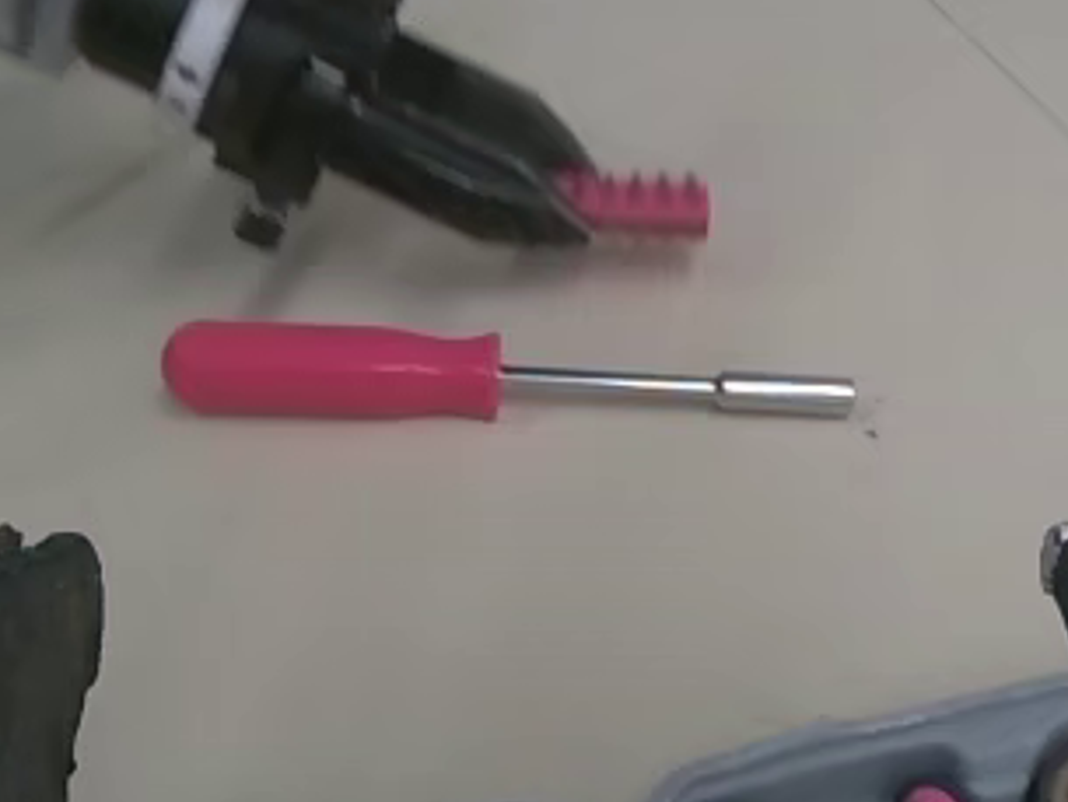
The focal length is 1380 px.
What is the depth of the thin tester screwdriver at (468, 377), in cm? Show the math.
Actual size: about 17.6 cm
Edges: (162, 365), (855, 393)
Size in pixels = sqrt((855 - 162)^2 + (393 - 365)^2) = 694 px
Depth = focal length * actual size / size in pixels = 1380 * 17.6 / 694 = 35.0 cm
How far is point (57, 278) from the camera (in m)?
0.400
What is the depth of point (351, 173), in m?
0.362
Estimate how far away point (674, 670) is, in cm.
29.0
